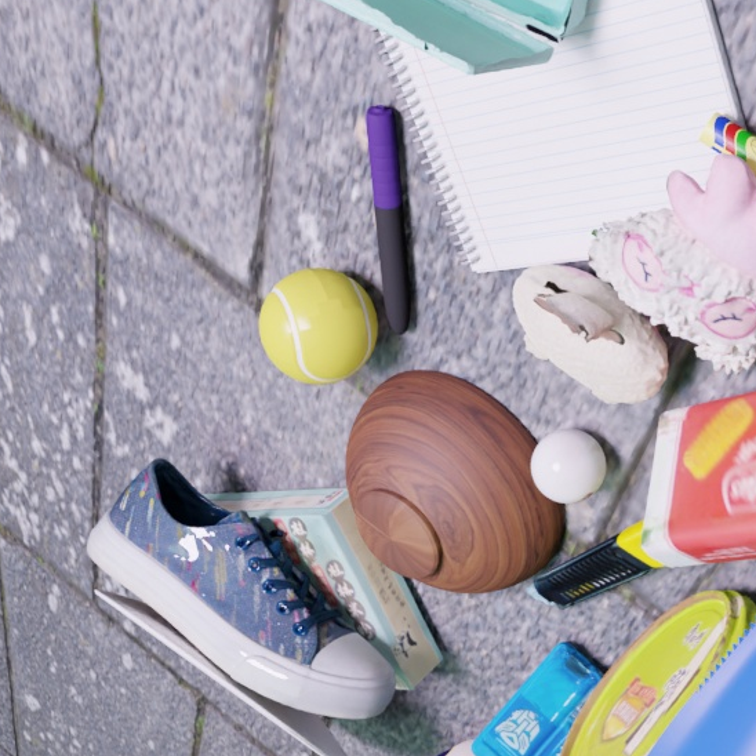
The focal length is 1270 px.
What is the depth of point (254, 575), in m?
0.781
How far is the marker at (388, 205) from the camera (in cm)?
67.2
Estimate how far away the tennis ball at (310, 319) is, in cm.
71.0
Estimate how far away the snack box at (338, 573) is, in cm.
90.3
